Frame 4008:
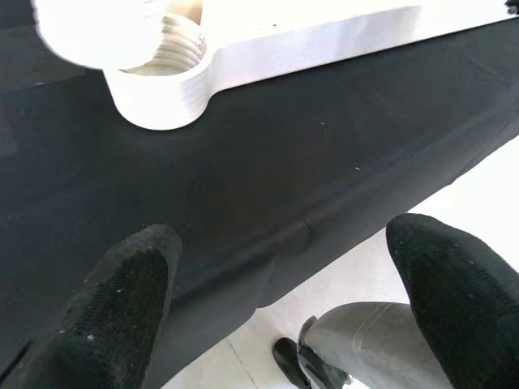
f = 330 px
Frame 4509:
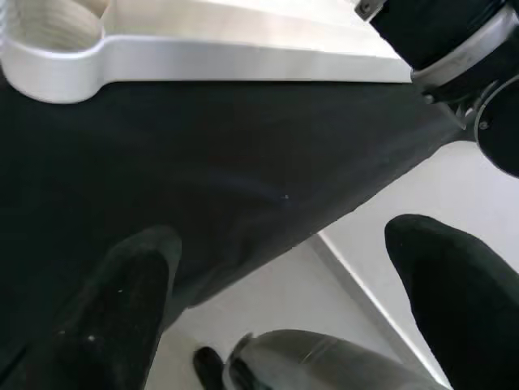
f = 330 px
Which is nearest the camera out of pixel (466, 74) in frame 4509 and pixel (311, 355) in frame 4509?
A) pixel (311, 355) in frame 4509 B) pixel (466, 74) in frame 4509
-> B) pixel (466, 74) in frame 4509
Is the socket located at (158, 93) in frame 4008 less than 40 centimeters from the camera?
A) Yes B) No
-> A) Yes
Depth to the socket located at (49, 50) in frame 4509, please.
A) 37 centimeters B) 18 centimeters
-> B) 18 centimeters
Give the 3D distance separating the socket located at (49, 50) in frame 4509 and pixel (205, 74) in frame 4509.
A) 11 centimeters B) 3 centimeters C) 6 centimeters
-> A) 11 centimeters
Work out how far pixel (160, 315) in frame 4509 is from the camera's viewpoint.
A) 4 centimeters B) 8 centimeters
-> B) 8 centimeters
